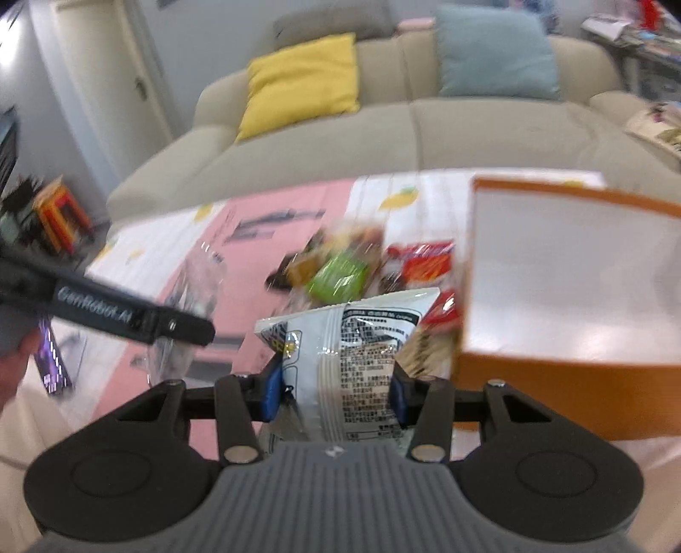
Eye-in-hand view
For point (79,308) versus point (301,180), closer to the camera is point (79,308).
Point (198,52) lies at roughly 1.169 metres from the camera.
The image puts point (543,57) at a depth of 0.693 metres.
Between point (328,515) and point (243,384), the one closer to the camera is point (328,515).
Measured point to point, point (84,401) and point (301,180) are 0.592 metres apart.
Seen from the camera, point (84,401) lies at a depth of 0.339 metres.
